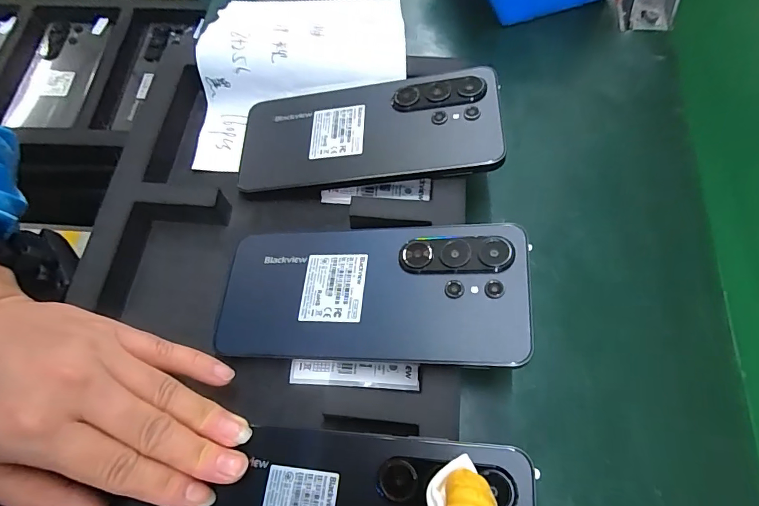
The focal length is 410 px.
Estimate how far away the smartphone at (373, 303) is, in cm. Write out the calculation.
Edge pixels: (223, 295), (530, 295)
Real span parallel to the image plane ≈ 16.5 cm
Span in the image = 530 - 223 = 307 px
Distance from the camera = focal length * real span / span in the image = 410 * 16.5 / 307 = 22.0 cm
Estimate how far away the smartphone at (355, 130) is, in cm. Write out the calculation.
Edge pixels: (240, 154), (502, 120)
Real span parallel to the image plane ≈ 17.0 cm
Span in the image = sqrt((502 - 240)^2 + (154 - 120)^2) = 264 px
Distance from the camera = focal length * real span / span in the image = 410 * 17.0 / 264 = 26.4 cm
